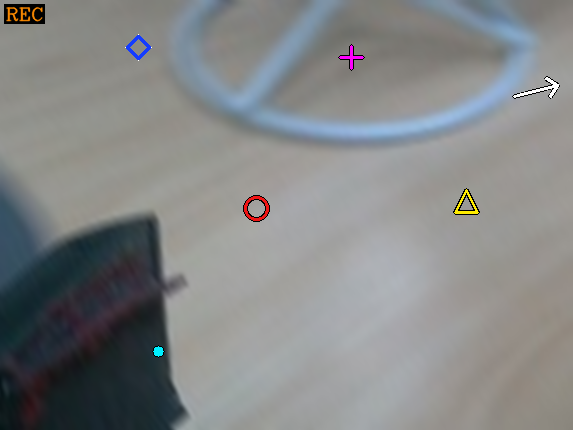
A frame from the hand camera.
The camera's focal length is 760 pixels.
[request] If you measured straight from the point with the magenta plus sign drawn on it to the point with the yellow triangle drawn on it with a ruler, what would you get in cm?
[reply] 9.4 centimetres
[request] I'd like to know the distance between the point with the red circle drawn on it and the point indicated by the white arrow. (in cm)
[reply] 12.9 centimetres
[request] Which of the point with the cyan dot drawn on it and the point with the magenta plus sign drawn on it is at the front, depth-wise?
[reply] The point with the cyan dot drawn on it
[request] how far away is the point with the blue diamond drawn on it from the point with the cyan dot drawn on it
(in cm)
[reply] 23.5 centimetres
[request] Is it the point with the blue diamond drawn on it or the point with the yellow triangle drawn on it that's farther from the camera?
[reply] The point with the blue diamond drawn on it
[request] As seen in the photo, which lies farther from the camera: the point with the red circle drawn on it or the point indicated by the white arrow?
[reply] The point indicated by the white arrow
